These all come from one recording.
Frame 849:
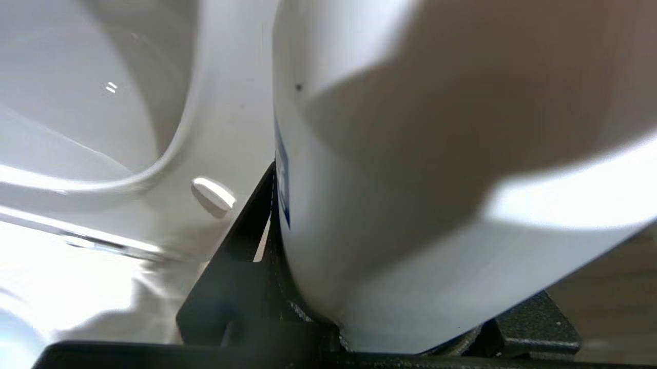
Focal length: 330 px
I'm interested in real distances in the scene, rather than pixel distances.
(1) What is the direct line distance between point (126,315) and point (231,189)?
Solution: 21.8 cm
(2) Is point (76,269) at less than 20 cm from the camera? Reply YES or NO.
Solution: NO.
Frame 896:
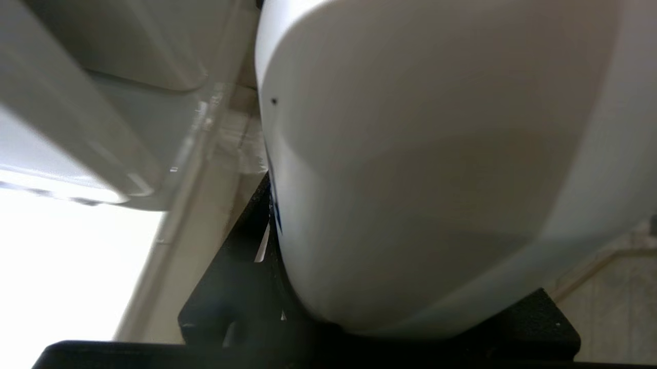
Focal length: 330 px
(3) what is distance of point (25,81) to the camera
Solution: Close to 11.9 cm.
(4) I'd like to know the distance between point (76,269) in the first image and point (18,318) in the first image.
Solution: I get 6.6 cm.
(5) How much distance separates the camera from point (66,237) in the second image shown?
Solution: Looks like 24.0 cm.
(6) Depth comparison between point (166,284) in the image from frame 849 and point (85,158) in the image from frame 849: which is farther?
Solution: Point (166,284) in the image from frame 849 sits farther back.
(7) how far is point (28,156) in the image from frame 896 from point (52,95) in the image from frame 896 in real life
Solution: approx 5.6 cm
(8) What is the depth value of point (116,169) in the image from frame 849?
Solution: 25.9 cm.
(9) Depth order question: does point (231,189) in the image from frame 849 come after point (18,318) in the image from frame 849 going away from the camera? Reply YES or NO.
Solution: NO.
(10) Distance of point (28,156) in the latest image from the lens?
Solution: It's about 16.3 cm away.
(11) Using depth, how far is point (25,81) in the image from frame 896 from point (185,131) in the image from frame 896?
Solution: Around 12.7 cm, point to point.
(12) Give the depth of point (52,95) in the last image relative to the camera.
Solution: 13.0 cm, roughly.
